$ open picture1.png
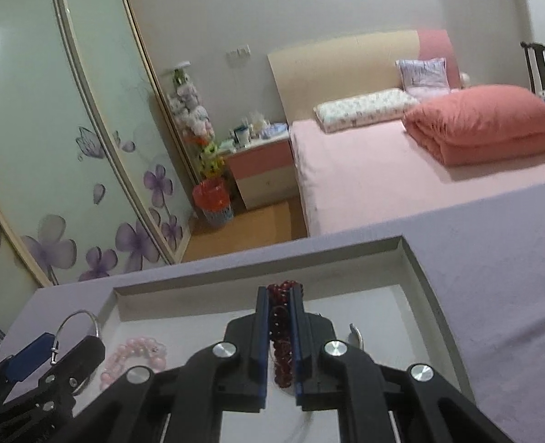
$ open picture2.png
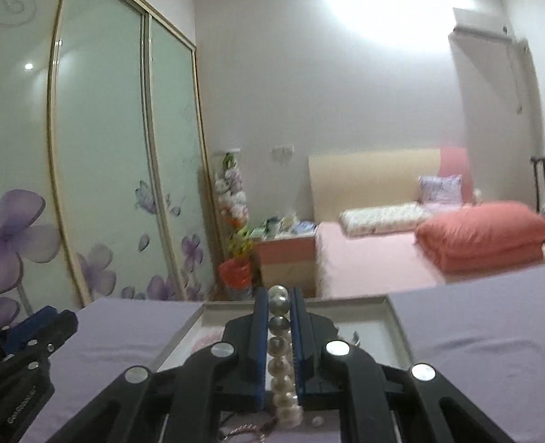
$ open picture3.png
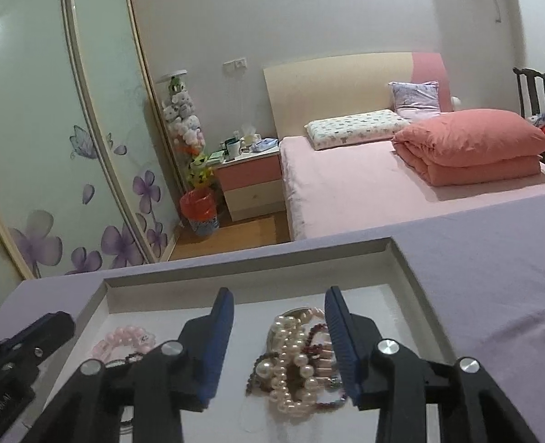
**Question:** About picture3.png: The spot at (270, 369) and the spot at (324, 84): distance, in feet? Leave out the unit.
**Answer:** 7

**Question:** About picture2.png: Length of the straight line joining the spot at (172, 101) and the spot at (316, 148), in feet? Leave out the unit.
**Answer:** 4

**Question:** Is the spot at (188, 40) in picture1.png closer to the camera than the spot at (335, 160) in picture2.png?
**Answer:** yep

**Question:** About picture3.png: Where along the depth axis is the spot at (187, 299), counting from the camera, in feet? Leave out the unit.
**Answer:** 1

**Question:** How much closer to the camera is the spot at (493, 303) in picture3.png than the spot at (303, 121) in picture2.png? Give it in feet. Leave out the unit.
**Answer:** 7

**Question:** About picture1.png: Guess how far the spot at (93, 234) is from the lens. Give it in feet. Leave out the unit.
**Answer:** 4

